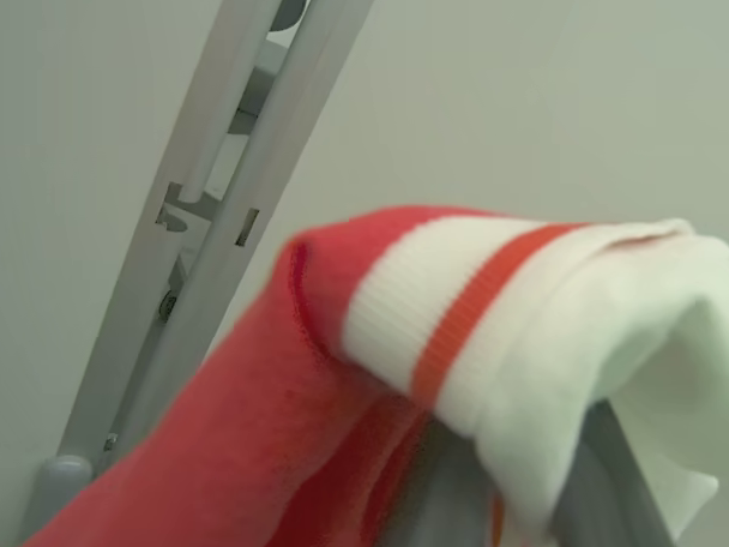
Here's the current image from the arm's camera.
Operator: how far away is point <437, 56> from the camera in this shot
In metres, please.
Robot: 0.468
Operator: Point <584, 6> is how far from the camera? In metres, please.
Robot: 0.471
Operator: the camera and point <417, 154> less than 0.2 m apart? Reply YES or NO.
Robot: NO.
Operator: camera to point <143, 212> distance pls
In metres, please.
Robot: 0.479
